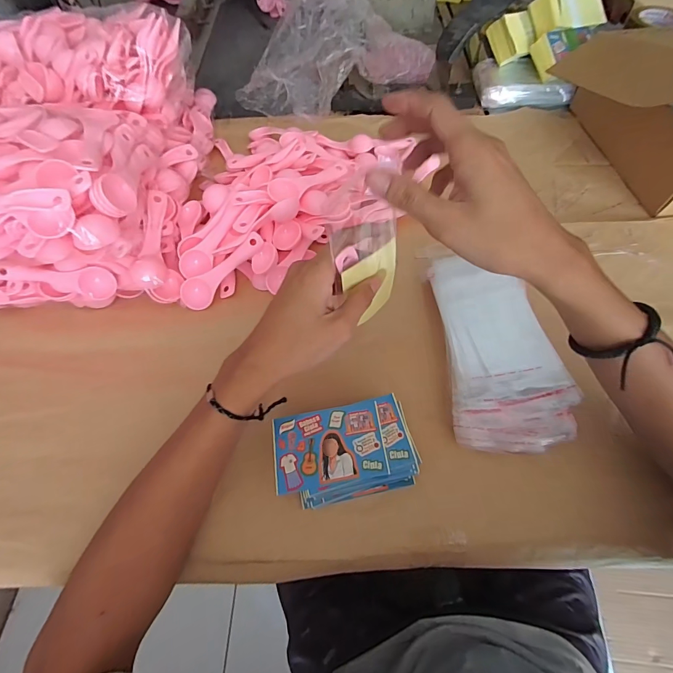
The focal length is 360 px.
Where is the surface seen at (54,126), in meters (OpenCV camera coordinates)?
(-0.268, -0.203, 0.349)

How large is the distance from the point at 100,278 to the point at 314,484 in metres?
0.31

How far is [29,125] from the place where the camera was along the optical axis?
0.35 m

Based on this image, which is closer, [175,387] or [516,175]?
[516,175]

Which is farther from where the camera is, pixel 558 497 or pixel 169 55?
pixel 169 55

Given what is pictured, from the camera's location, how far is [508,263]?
0.22 metres

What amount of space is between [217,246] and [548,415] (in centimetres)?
38.2

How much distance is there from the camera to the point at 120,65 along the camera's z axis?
0.43 m

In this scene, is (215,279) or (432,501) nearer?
(432,501)

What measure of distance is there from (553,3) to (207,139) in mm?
563

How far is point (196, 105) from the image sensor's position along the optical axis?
0.56 m

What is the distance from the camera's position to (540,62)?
51.4cm

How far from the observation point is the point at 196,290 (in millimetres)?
421

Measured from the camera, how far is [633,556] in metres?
0.31

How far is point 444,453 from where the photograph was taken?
0.33m

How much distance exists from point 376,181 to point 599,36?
0.55 m

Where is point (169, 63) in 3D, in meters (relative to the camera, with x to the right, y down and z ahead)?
(-0.206, -0.340, 0.437)

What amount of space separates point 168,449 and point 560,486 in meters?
0.33

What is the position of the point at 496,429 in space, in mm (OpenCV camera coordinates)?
(142, 80, 320)

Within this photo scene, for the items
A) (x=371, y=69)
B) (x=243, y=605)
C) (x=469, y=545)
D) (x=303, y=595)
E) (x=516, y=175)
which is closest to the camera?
(x=516, y=175)

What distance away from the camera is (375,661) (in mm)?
522

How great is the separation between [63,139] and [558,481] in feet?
1.81

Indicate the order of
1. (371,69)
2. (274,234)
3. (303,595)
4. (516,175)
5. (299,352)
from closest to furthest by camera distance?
(516,175)
(299,352)
(274,234)
(371,69)
(303,595)
